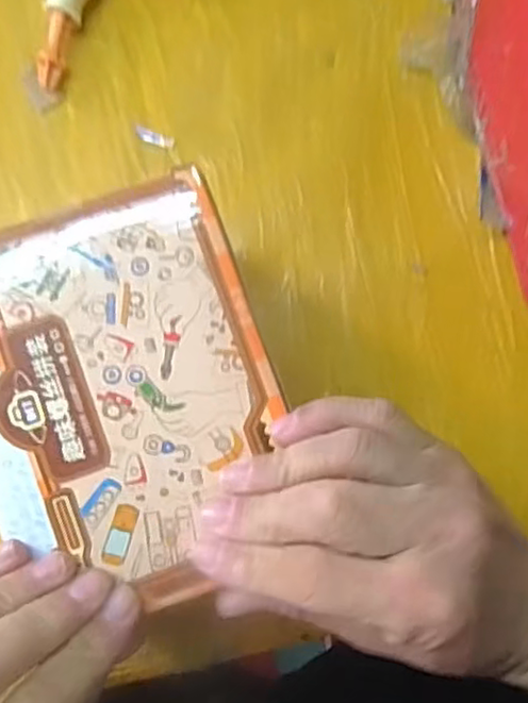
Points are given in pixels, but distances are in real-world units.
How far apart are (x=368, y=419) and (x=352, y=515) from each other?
1.69 inches

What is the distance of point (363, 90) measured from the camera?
1.319 ft

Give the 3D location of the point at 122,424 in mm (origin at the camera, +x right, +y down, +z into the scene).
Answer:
(-53, 28, 265)

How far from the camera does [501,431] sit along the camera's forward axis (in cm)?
36.1

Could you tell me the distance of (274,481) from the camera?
9.73 inches

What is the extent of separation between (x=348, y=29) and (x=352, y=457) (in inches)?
11.10

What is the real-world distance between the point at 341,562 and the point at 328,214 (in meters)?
0.217

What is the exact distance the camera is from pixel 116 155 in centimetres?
39.2

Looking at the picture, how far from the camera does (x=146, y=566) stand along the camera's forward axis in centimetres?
25.7

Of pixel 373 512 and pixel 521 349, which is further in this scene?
pixel 521 349

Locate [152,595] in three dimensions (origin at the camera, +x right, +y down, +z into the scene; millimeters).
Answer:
(-41, 91, 255)

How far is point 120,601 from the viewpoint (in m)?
0.247

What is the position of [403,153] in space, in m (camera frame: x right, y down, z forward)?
(0.080, -0.111, 0.394)

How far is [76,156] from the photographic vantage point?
0.392m

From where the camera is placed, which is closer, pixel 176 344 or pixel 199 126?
pixel 176 344

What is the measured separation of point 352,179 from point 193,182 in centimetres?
13.8

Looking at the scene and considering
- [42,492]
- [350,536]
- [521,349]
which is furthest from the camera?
[521,349]

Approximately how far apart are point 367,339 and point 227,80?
0.167 meters

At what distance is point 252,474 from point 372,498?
4.7 centimetres

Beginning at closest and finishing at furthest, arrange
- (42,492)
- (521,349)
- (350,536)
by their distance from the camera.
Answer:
1. (350,536)
2. (42,492)
3. (521,349)

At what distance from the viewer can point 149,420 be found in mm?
266

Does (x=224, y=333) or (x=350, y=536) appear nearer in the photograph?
(x=350, y=536)

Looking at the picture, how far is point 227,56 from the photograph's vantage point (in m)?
0.403
